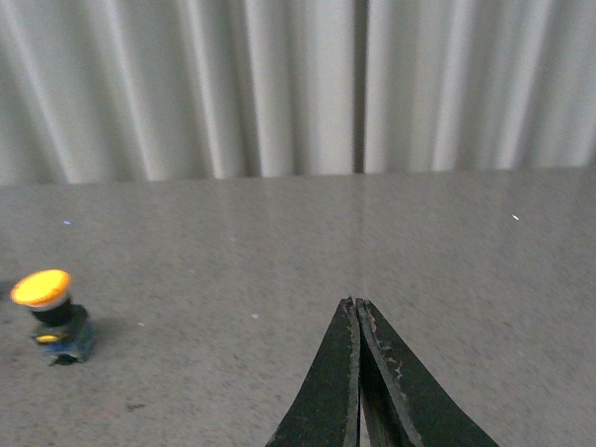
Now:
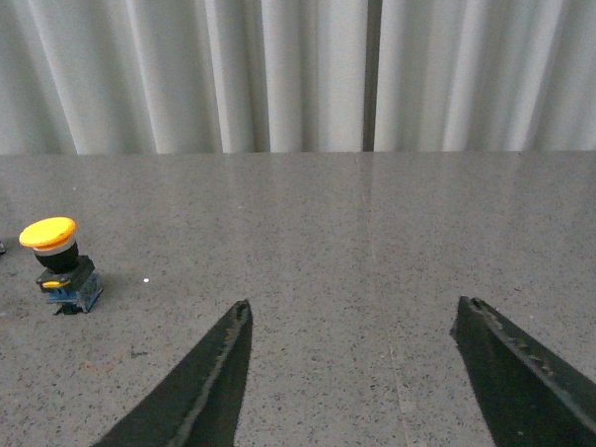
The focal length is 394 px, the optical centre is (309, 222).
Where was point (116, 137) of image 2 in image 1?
[108, 165]
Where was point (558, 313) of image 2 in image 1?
[546, 348]
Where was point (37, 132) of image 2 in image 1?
[29, 163]
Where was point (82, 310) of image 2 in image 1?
[78, 360]
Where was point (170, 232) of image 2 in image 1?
[164, 269]
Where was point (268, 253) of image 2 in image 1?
[262, 290]
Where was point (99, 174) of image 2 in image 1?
[91, 205]
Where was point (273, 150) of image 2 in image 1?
[265, 173]
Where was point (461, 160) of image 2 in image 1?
[451, 180]
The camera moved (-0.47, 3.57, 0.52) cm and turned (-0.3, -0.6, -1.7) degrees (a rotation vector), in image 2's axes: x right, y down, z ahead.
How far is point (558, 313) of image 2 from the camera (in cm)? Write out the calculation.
Match in image 1: (546, 348)
Lens distortion: small
Without the rotation = (546, 348) rotated by (0.3, 0.6, 1.7) degrees = (547, 354)
Disparity in y = 354 - 313 = 41 px
Pixels from centre = 354 - 222 = 132 px
Depth = (focal length × move down - pixels from centre × move ahead) / disparity = (394 × 3.57 - 132 × 0.52) / 41 = (1406.58 - 68.64) / 41 = 1337.94 / 41 = 32.6 cm
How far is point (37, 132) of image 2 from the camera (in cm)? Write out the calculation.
Match in image 1: (29, 163)
Lens distortion: small
Without the rotation = (29, 163) rotated by (0.3, 0.6, 1.7) degrees = (37, 153)
Disparity in y = 153 - 132 = 21 px
Pixels from centre = 153 - 222 = -69 px
Depth = (focal length × move down - pixels from centre × move ahead) / disparity = (394 × 3.57 - (-69) × 0.52) / 21 = (1406.58 - (-35.88)) / 21 = 1442.46 / 21 = 68.7 cm
